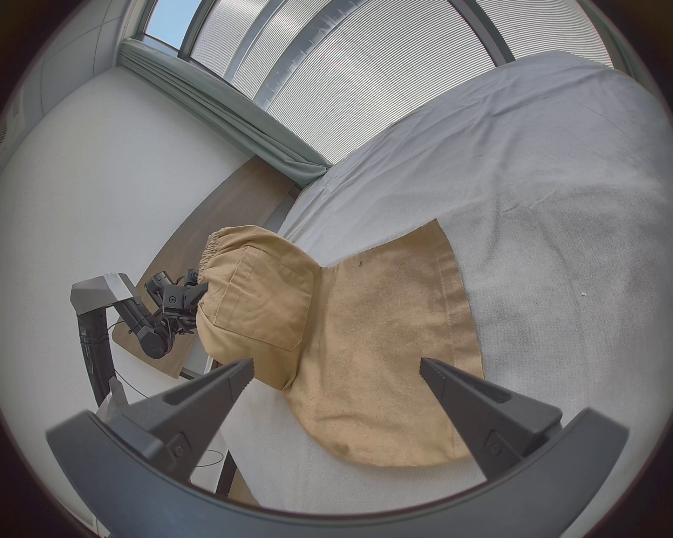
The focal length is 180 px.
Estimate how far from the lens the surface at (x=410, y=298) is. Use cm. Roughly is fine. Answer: Its depth is about 20 centimeters.
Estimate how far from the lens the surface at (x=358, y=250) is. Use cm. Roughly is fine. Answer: Its depth is about 33 centimeters.
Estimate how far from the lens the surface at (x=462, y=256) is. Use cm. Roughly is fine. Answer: Its depth is about 18 centimeters.
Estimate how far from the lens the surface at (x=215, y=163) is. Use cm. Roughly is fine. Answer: Its depth is about 100 centimeters.
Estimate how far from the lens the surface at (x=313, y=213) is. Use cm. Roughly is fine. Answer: Its depth is about 72 centimeters.
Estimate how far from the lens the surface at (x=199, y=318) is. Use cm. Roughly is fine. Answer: Its depth is about 20 centimeters.
